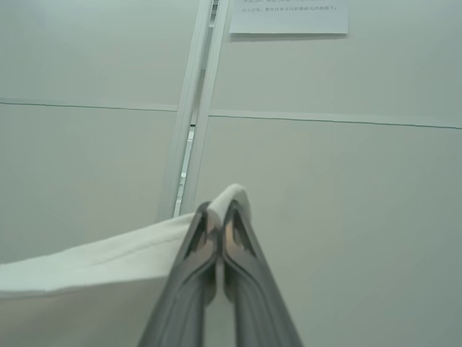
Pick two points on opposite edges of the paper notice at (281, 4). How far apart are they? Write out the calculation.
True size ≈ 33.6 cm
Endpoints: (230, 4), (347, 4)
Apparent size = 347 - 230 = 117 px
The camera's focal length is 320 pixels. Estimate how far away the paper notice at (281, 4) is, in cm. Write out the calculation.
Depth = focal length × true size / apparent size = 320 × 33.6 / 117 = 91.9 cm
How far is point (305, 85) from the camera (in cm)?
82.5
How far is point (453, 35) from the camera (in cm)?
79.9
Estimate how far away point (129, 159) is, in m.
0.834
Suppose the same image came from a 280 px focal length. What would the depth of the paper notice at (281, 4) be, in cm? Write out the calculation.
Depth = focal length × true size / apparent size = 280 × 33.6 / 117 = 80.4 cm
